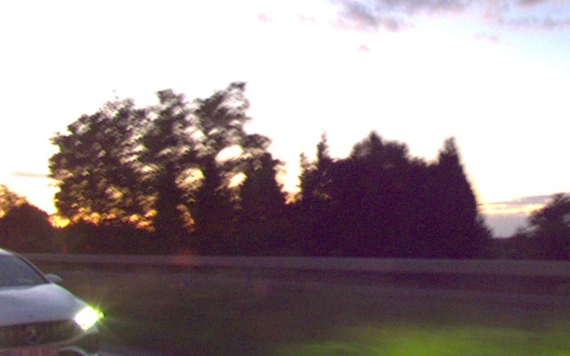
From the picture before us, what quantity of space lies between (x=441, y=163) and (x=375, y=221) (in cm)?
441

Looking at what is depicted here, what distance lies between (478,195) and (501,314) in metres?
27.4

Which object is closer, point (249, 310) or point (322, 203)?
point (249, 310)

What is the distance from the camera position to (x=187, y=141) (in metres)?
37.6

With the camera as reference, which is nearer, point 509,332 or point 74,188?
point 509,332

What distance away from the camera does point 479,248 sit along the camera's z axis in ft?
110

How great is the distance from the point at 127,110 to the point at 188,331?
1454 inches

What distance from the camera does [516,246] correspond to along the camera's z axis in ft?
178

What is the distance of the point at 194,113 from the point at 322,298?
28033 millimetres

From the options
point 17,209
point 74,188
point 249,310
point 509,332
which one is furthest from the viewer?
point 17,209

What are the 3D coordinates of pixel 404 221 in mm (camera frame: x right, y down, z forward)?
(6018, 2098, 34565)

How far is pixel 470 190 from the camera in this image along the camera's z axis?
108ft

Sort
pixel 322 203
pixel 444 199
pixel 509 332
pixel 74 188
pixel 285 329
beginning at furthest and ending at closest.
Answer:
pixel 74 188
pixel 322 203
pixel 444 199
pixel 285 329
pixel 509 332

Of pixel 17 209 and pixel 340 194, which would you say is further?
pixel 17 209

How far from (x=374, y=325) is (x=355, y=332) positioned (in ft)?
1.63

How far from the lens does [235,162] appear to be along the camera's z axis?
38804 millimetres

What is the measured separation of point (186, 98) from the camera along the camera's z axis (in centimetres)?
3830

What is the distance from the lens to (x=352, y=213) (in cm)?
3723

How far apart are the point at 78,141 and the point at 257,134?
11.7 metres

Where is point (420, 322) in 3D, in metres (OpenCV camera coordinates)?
(1.58, 1.63, 7.87)

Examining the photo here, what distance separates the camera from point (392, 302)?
830cm

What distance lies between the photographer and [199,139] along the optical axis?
120ft

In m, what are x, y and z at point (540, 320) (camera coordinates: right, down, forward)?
(2.69, 1.46, 6.95)
